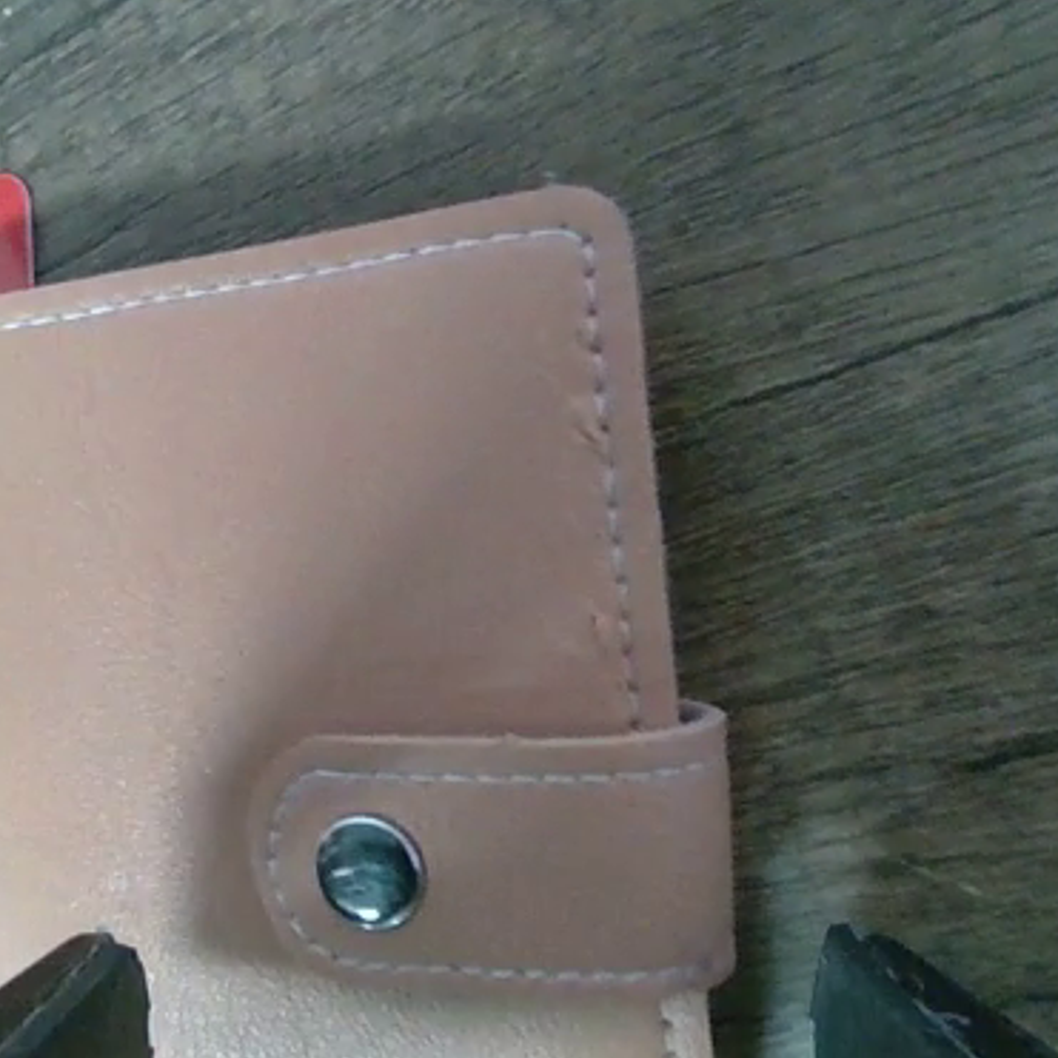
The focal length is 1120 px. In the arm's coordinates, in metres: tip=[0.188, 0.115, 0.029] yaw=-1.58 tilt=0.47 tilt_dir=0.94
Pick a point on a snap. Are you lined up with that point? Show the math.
Snap: pixel (369, 871)
Spot straight below the gripper: (480, 1003)
Gap right in the image ~ -0.008 m
Gap up in the image ~ 0.012 m
Image right, in the arm's axes = (cos(yaw), sin(yaw)) = (cos(-1.58), sin(-1.58)) = (-0.009, -1.000)
Image up, in the arm's axes = (-sin(yaw), cos(yaw)) = (1.000, -0.009)
Move = gap right * image right + gap up * image up = -0.008 * (-0.009, -1.000) + 0.012 * (1.000, -0.009) = (0.012, 0.008) m
Goal = tip + move = (0.188, 0.115) + (0.012, 0.008) = (0.200, 0.123) m
Length of the move = sqrt(0.012**2 + 0.008**2) = 0.014 m
Lined up (within 0.02 m)? 0.014 < 0.02, so yes
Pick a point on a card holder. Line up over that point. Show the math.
Card holder: pixel (298, 574)
Spot straight below the gripper: (480, 1003)
Gap right in the image ~ -0.015 m
Gap up in the image ~ 0.036 m
Image right, in the arm's axes = (cos(yaw), sin(yaw)) = (cos(-1.58), sin(-1.58)) = (-0.009, -1.000)
Image up, in the arm's axes = (-sin(yaw), cos(yaw)) = (1.000, -0.009)
Move = gap right * image right + gap up * image up = -0.015 * (-0.009, -1.000) + 0.036 * (1.000, -0.009) = (0.036, 0.015) m
Goal = tip + move = (0.188, 0.115) + (0.036, 0.015) = (0.224, 0.130) m
Length of the move = sqrt(0.036**2 + 0.015**2) = 0.039 m
Lined up before the move (within 0.02 m)? 0.039 >= 0.02, so no
